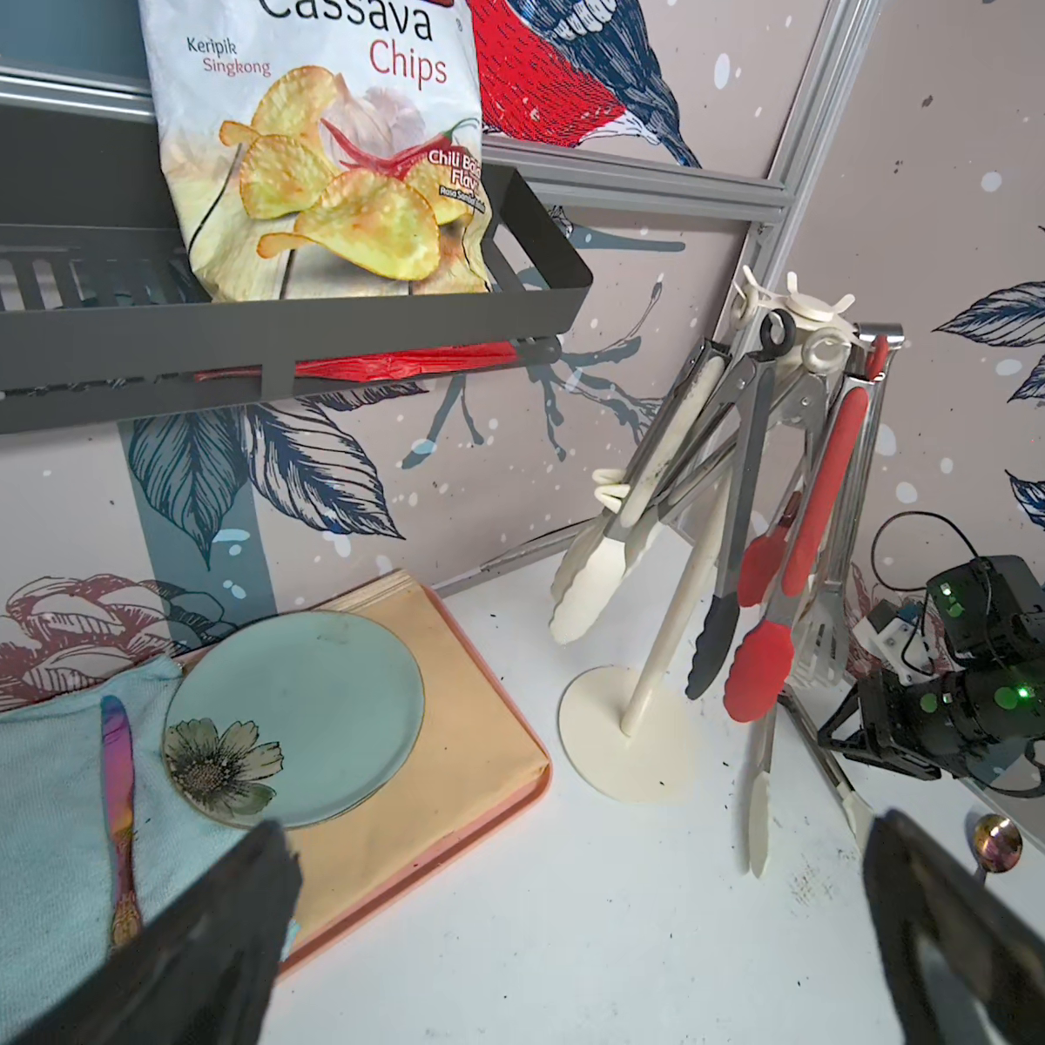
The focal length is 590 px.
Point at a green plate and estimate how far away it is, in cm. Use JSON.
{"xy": [299, 705], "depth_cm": 50.7}
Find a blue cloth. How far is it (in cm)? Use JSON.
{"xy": [26, 756], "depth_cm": 42.0}
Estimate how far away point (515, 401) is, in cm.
67.3
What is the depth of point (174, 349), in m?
0.249
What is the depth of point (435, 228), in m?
0.313
